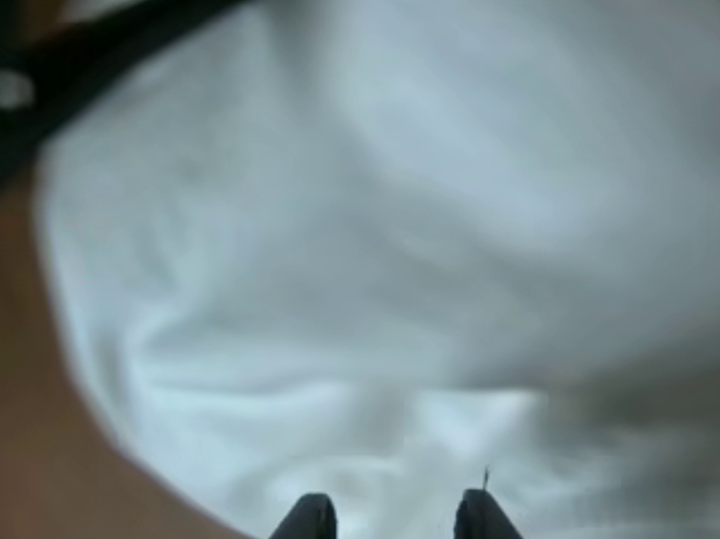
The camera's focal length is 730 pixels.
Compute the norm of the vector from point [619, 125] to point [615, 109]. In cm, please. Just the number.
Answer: 0.4
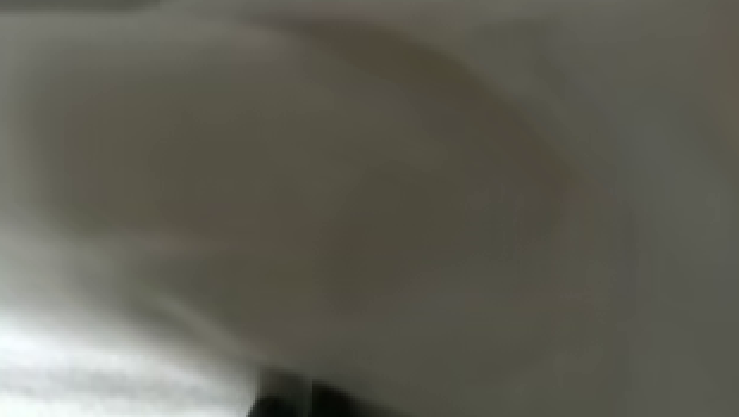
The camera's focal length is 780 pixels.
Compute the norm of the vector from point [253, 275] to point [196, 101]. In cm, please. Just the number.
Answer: 2.1
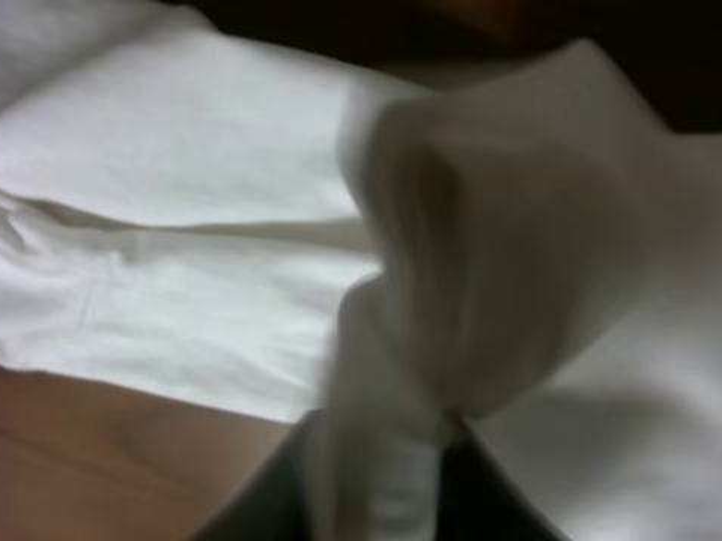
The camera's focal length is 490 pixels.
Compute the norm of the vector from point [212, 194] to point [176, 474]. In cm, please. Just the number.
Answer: 17.1
